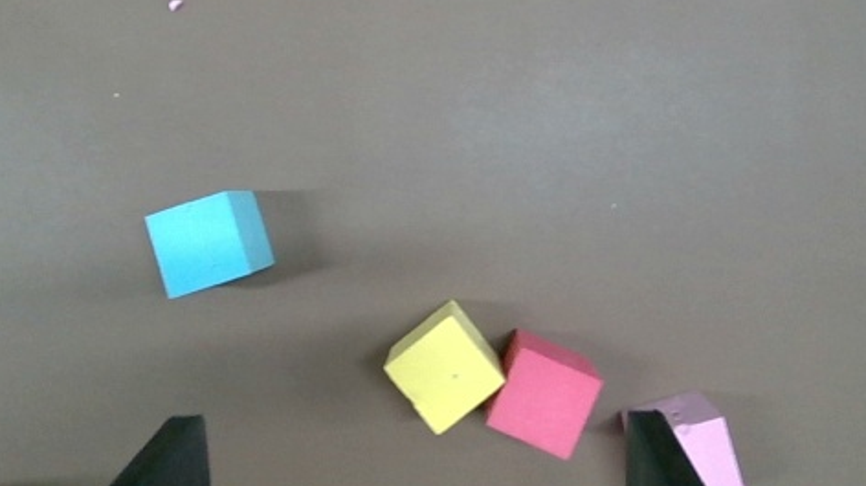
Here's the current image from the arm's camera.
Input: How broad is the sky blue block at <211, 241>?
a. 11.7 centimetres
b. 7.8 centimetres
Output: b
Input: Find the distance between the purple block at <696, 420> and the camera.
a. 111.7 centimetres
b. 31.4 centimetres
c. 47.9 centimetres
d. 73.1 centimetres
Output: c
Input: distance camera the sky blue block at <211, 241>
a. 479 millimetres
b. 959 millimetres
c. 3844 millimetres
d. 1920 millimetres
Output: a
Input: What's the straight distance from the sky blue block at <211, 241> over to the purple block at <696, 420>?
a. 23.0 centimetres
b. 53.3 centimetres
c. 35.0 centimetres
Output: c
